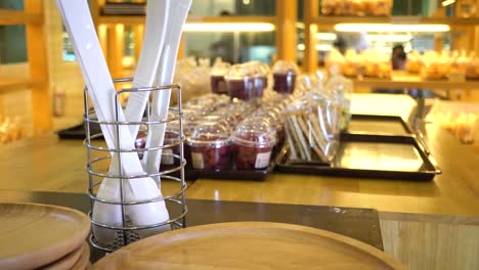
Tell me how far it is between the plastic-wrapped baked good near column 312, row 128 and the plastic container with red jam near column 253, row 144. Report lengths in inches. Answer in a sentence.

In the real scene, the plastic-wrapped baked good near column 312, row 128 and the plastic container with red jam near column 253, row 144 are separated by 7.3 in, point to point.

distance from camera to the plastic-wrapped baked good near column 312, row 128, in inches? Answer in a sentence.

Looking through the camera, the plastic-wrapped baked good near column 312, row 128 is about 73.7 in away.

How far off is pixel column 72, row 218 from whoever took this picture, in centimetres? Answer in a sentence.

Measured from the camera, pixel column 72, row 218 is 119.4 cm away.

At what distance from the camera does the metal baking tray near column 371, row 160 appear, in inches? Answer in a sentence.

In this image, the depth of the metal baking tray near column 371, row 160 is roughly 74.6 in.

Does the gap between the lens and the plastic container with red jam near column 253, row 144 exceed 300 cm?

no

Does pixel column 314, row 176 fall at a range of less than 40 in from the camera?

no

